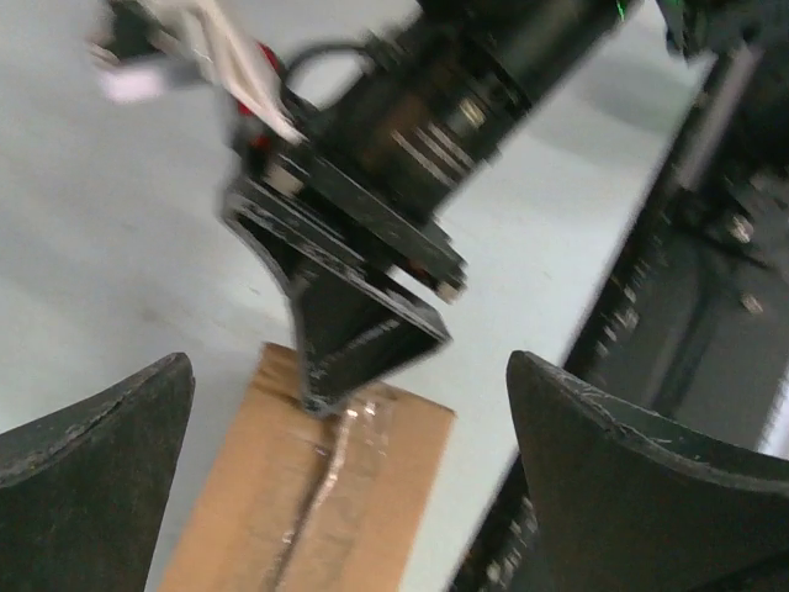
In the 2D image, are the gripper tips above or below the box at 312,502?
above
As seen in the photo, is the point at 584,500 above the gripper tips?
no
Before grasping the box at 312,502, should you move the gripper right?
no
